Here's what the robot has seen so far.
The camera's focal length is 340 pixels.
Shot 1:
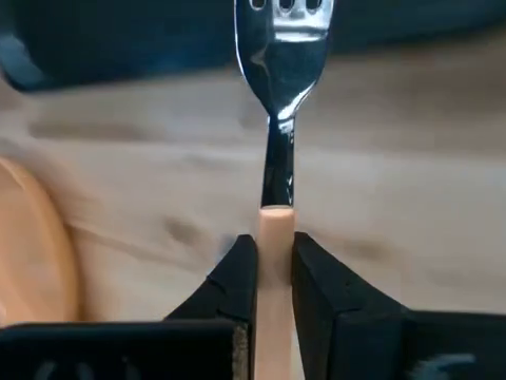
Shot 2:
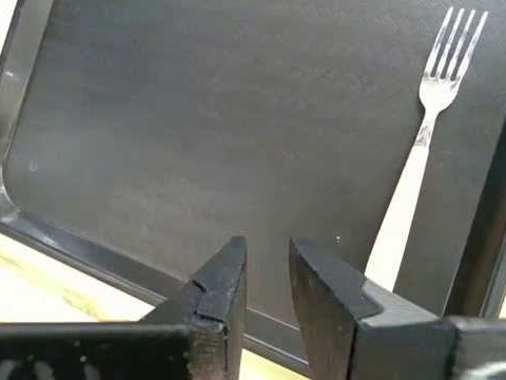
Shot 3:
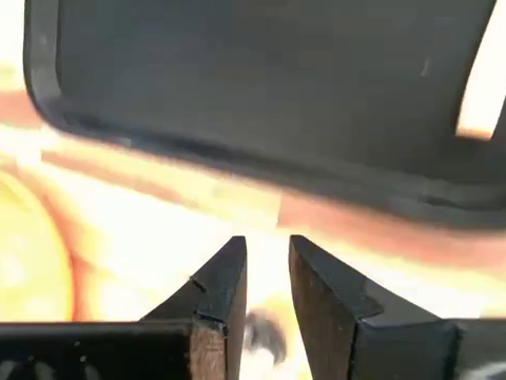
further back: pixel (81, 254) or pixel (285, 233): Pixel (81, 254)
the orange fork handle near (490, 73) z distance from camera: 8 inches
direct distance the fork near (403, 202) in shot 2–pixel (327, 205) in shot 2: 2 inches
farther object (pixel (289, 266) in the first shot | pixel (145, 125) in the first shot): Pixel (145, 125) in the first shot
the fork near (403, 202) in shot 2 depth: 9 inches
